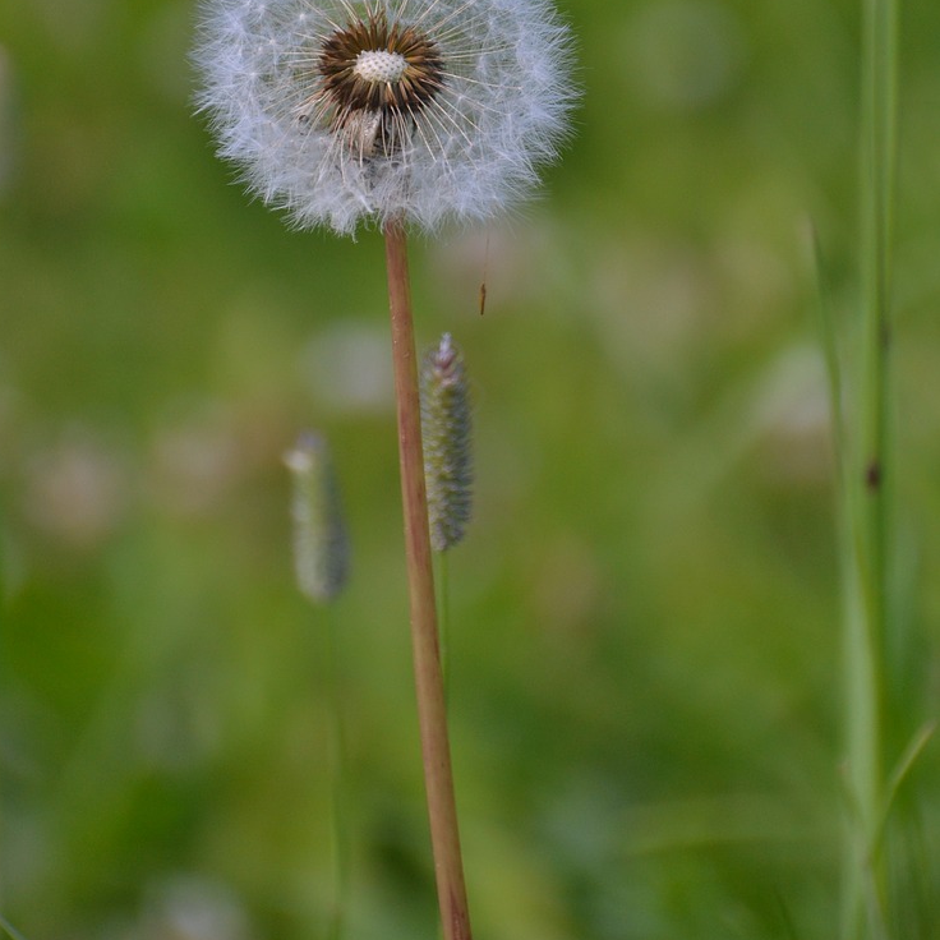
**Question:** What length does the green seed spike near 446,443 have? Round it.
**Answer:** 1in.

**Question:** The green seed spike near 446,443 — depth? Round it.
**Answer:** 10in.

